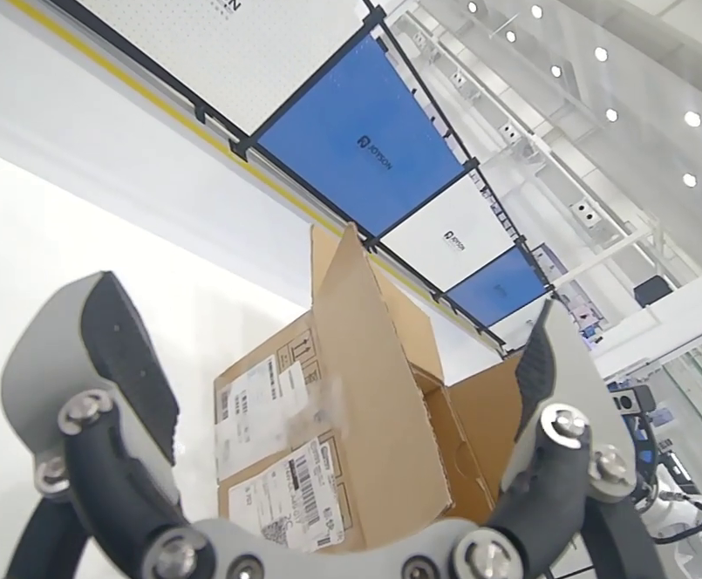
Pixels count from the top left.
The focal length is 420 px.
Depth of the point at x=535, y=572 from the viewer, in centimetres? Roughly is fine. 6
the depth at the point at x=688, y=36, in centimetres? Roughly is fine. 444
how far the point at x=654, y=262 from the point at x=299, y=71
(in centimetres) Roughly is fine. 592
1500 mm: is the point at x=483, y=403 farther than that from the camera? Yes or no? No
